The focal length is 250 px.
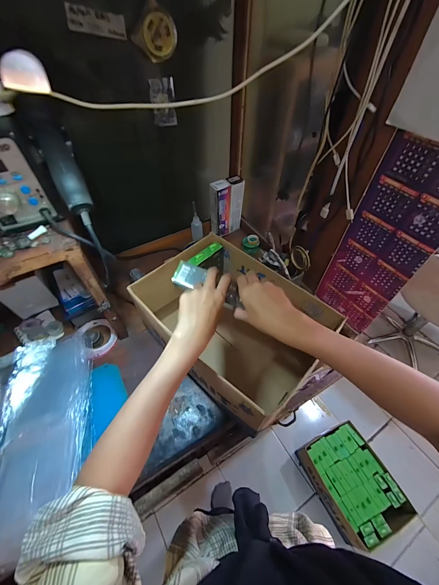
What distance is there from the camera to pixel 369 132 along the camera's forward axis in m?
0.37

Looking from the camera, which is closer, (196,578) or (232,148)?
(196,578)

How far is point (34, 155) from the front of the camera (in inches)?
14.87

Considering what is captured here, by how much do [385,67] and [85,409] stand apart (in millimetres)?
736

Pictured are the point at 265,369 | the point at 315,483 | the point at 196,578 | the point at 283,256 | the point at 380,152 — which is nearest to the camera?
the point at 196,578

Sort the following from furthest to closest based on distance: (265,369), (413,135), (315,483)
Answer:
1. (315,483)
2. (265,369)
3. (413,135)

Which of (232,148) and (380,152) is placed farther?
(232,148)

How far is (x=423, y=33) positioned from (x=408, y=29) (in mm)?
26

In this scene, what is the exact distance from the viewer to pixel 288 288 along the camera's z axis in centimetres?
50.8

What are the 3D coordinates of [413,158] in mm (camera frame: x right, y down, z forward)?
(278, -192, 359)

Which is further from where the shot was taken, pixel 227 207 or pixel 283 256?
pixel 227 207

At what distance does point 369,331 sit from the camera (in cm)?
146.6

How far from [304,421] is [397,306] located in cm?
93.8

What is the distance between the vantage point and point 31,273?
0.58 metres

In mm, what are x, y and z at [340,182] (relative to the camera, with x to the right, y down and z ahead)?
(208, -189, 431)

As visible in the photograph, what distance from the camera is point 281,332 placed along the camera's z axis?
13.58 inches

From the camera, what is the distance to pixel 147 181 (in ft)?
2.62

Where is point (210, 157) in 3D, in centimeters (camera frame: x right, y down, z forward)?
(-2.7, -39.3, 73.1)

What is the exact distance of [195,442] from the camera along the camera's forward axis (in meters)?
0.48

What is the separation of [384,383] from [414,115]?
1.161 ft

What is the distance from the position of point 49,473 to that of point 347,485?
98.0cm

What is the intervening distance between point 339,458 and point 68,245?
1.16 meters

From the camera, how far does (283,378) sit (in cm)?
56.3
